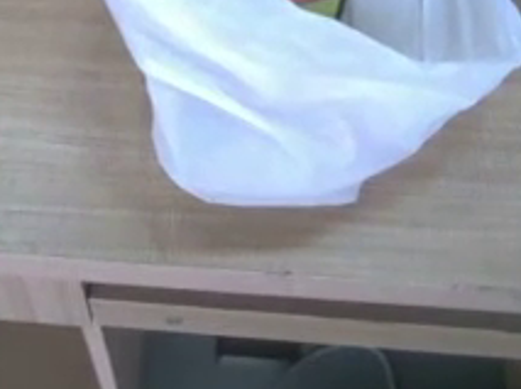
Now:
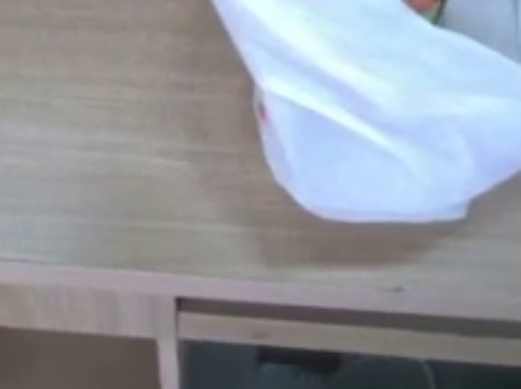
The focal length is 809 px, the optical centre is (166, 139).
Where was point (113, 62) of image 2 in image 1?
[22, 51]
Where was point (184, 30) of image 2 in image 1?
[95, 19]
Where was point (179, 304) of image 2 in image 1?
[88, 290]
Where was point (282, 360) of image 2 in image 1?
[240, 353]
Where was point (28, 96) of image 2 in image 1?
out of view
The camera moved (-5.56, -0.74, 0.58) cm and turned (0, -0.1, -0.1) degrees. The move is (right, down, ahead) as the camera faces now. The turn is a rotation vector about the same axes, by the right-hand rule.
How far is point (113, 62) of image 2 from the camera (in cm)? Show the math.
In image 1: (22, 51)
Lens distortion: small
With the camera's turn undone = (22, 51) rotated by (0, 0.1, 0.1) degrees = (24, 51)
Disparity in x = 24 - 113 = -89 px
Pixels from centre = 24 - 166 = -142 px
Depth = (focal length * move right - pixels from centre * move ahead) / disparity = (809 * (-5.56) - (-142) * 0.58) / (-89) = (-4498.04 - (-82.36)) / (-89) = -4415.68 / (-89) = 49.6 cm
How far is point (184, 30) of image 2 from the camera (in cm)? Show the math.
In image 1: (95, 19)
Lens distortion: small
With the camera's turn undone = (95, 19) rotated by (0, 0.1, 0.1) degrees = (97, 19)
Disparity in x = 97 - 184 = -87 px
Pixels from centre = 97 - 166 = -69 px
Depth = (focal length * move right - pixels from centre * move ahead) / disparity = (809 * (-5.56) - (-69) * 0.58) / (-87) = (-4498.04 - (-40.02)) / (-87) = -4458.02 / (-87) = 51.2 cm
